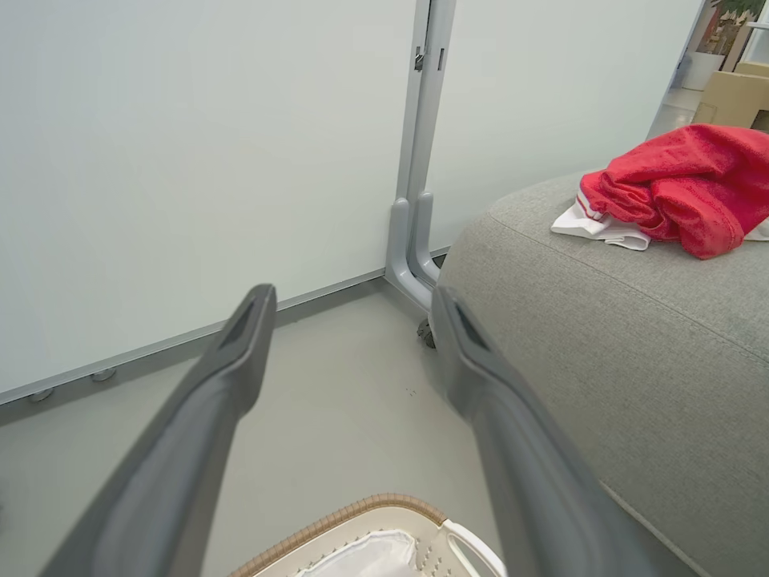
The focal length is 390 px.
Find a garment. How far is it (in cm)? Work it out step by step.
Position in the image: (710, 177)
Edge pixels: (674, 240), (715, 126)
Span in pixels = √((715 - 674)² + (240 - 126)²) = 121 px
Actual span ≈ 12.5 cm
Depth = focal length × actual span / span in pixels = 390 × 12.5 / 121 = 40.3 cm
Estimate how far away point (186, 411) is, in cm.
7.2
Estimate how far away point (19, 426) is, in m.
0.629
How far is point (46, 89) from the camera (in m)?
0.441
